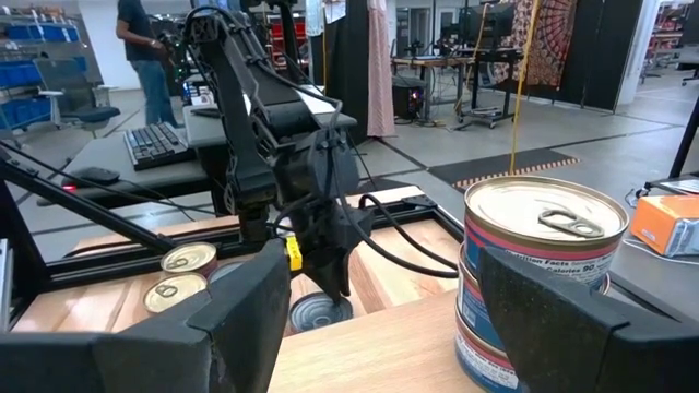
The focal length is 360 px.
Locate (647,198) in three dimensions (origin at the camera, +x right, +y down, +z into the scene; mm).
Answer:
(1745, 4, 2087)

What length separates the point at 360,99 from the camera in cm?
364.3

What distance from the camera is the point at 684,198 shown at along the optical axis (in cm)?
209.7

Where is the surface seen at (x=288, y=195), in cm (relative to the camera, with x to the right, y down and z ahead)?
(-7.9, -0.2, 43.1)

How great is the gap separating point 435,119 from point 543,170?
1977mm

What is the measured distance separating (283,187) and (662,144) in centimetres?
470.4

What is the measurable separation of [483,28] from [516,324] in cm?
469.6

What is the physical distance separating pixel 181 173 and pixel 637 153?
13.760 ft

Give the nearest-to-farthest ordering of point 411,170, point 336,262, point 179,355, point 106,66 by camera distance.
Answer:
1. point 179,355
2. point 336,262
3. point 411,170
4. point 106,66

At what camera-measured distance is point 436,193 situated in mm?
2830

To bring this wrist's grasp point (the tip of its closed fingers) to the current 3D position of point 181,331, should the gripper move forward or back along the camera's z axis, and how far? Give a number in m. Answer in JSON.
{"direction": "back", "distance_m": 0.050}

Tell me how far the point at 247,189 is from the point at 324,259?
0.242 meters

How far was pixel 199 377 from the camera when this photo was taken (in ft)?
0.200

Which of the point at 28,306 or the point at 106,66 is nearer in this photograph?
the point at 28,306

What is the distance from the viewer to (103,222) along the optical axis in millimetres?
566

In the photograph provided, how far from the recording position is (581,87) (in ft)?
16.696

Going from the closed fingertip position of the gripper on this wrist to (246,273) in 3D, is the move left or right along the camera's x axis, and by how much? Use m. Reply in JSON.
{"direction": "left", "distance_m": 0.036}

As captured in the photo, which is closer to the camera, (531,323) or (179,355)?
(179,355)

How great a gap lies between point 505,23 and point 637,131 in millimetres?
2022

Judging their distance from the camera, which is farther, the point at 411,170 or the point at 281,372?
the point at 411,170

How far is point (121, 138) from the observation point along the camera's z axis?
1216 mm

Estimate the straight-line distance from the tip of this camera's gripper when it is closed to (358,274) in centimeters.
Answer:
50.5

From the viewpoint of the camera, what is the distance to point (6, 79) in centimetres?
371.6

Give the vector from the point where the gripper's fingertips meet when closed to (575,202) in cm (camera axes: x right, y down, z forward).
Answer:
(11.9, -1.6, 9.7)

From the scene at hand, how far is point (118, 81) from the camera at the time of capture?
5184mm

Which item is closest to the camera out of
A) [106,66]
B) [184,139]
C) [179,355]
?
[179,355]

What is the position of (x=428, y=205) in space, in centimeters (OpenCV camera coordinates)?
(16.4, 1.8, 78.1)
